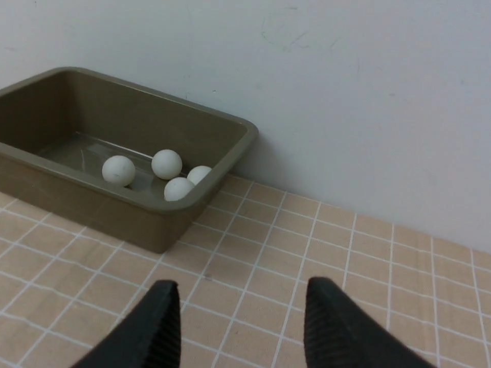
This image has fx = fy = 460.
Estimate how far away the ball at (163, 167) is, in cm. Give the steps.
Actual span ≈ 3.9 cm
Edges: (156, 175), (177, 154)
Span in the image = sqrt((177 - 156)^2 + (175 - 154)^2) = 30 px
Depth = focal length * actual span / span in the image = 460 * 3.9 / 30 = 59.8 cm
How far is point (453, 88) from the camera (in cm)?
49.7
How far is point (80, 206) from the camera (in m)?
0.489
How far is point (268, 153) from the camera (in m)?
0.621
